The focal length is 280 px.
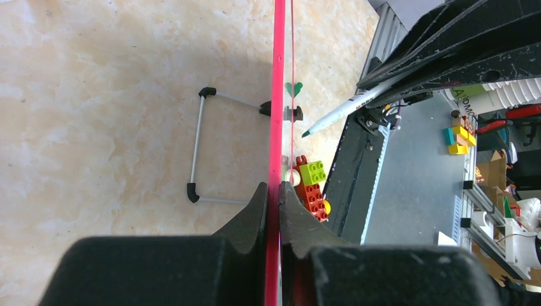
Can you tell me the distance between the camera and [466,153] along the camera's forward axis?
86.0cm

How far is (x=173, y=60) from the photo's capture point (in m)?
0.364

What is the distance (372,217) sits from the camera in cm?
55.1

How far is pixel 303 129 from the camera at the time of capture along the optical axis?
0.486m

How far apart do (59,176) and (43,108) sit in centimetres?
7.1

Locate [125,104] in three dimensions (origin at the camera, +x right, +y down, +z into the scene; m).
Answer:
(-0.175, -0.056, 0.320)

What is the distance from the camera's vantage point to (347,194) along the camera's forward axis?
0.521 m

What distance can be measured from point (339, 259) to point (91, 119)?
341mm

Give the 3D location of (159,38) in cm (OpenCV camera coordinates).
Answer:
(-15.1, -15.0, 35.8)

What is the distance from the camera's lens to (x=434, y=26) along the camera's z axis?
191 mm

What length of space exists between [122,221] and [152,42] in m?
0.224

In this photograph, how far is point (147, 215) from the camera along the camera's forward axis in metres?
0.314

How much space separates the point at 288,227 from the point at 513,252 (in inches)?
45.11

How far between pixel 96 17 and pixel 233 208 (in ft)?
0.936

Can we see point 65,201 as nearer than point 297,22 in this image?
Yes

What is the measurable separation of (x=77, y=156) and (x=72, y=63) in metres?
0.103

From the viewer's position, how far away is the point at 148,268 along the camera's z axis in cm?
3.1

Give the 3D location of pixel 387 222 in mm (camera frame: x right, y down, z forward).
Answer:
(237, 147, 577)

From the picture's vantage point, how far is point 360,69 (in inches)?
24.61

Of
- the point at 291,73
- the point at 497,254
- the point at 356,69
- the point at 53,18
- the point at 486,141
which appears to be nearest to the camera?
the point at 53,18

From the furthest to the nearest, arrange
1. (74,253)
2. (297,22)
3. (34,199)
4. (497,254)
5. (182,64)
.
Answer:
(497,254)
(297,22)
(182,64)
(34,199)
(74,253)

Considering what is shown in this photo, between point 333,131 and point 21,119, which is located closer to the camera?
point 21,119

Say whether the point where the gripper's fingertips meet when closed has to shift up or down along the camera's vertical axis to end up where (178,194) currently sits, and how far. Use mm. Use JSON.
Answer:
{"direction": "down", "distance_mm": 32}

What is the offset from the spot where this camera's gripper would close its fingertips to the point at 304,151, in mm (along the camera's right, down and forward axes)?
(51, -22, 330)

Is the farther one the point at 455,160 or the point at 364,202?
the point at 455,160

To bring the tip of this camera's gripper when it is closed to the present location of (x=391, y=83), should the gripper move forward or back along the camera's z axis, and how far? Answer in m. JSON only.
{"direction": "forward", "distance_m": 0.052}

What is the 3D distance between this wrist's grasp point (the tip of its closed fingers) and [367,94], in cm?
11.0
